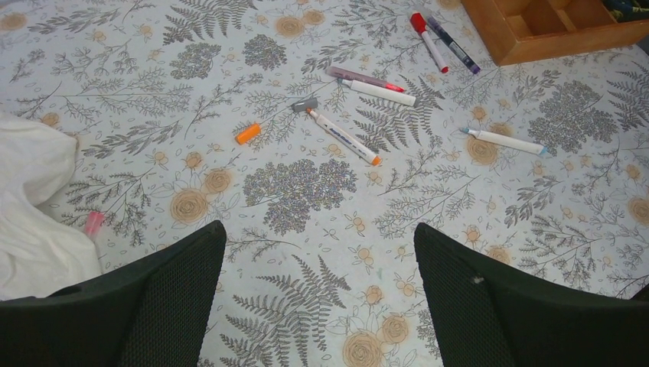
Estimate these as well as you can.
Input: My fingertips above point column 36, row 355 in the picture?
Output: yes
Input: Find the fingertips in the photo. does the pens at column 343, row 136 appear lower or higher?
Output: higher
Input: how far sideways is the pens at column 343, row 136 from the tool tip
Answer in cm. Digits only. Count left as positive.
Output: -2.3
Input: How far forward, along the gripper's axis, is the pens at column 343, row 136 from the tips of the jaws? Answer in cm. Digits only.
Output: 22.4
